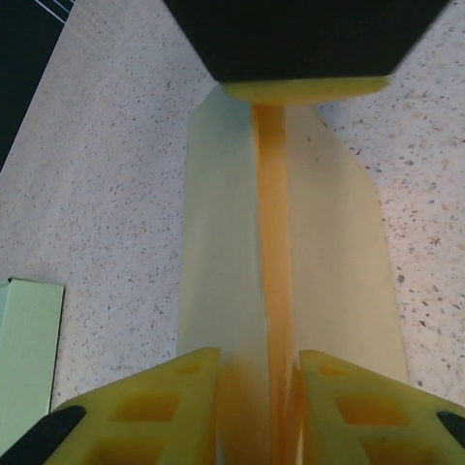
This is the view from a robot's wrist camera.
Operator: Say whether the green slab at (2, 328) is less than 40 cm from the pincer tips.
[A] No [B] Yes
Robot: [B]
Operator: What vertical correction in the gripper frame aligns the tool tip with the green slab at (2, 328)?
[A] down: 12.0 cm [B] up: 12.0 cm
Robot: [A]
